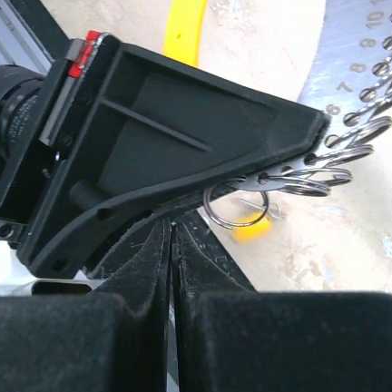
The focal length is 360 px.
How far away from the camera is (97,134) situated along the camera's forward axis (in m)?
0.14

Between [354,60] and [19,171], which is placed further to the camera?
[19,171]

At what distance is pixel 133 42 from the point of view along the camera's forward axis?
0.44 metres

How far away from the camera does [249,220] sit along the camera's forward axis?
1.353 ft

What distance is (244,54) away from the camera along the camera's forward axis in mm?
409

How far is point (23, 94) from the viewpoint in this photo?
176mm

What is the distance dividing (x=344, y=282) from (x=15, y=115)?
358 mm

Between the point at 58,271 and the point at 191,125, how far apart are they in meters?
0.08

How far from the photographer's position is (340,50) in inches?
4.43

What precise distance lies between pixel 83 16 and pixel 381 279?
1.553 ft

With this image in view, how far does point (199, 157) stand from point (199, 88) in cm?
2.6

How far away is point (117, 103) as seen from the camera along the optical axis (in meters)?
0.14

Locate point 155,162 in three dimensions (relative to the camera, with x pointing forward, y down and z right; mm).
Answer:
(136, -13, -16)

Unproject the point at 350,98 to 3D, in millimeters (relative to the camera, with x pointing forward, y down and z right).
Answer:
(108, -29, 46)

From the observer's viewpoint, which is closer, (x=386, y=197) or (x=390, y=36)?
(x=390, y=36)

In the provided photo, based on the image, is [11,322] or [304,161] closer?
[11,322]

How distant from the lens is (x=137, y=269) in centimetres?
9.3
